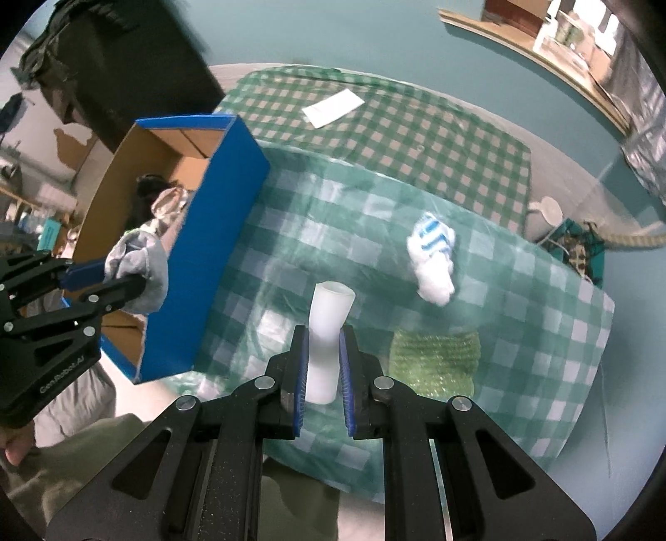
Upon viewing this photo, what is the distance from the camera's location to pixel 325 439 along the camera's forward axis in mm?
257

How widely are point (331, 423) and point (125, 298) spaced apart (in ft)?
0.815

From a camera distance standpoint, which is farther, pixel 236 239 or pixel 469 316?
pixel 236 239

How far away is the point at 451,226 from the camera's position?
0.282 m

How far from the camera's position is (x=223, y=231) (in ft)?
0.929

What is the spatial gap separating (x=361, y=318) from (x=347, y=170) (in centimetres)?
18.7

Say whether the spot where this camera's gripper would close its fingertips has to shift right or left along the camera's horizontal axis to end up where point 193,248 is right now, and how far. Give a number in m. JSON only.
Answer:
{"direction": "left", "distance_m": 0.132}

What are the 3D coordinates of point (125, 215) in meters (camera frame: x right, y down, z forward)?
(-0.328, -0.091, 0.330)

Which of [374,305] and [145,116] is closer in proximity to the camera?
[374,305]

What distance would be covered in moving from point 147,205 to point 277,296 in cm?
26.6

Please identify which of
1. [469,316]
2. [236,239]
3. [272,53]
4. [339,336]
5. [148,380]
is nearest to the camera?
[339,336]

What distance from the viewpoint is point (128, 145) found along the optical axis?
0.924 feet

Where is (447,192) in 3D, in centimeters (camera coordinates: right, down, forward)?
(34.4, -21.4, 62.7)

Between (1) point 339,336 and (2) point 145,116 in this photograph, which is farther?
(2) point 145,116

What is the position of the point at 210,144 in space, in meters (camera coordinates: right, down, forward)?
(-0.158, -0.177, 0.307)

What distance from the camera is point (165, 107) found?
0.797m

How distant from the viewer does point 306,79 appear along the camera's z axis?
768 millimetres

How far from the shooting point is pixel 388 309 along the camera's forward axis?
0.909 ft

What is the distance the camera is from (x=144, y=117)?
0.729 meters

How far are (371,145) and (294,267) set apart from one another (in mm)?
551

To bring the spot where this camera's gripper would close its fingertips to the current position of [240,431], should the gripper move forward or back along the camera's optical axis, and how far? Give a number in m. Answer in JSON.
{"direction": "back", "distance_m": 0.076}

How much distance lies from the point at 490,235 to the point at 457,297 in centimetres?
9.4

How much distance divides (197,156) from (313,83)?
670mm

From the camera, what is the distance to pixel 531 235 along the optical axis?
780mm

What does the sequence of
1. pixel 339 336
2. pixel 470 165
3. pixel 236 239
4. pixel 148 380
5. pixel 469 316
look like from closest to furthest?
1. pixel 339 336
2. pixel 148 380
3. pixel 469 316
4. pixel 236 239
5. pixel 470 165

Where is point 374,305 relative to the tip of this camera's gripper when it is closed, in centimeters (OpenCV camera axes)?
(5.7, 0.3, 15.1)

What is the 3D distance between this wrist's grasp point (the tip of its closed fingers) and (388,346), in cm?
16.5
